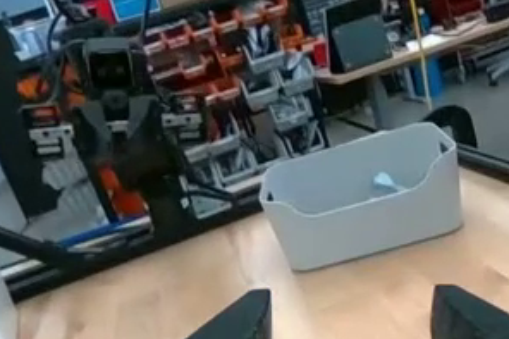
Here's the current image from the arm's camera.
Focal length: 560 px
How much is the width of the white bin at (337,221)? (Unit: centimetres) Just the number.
18.1
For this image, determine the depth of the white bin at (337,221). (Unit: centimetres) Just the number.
52.4
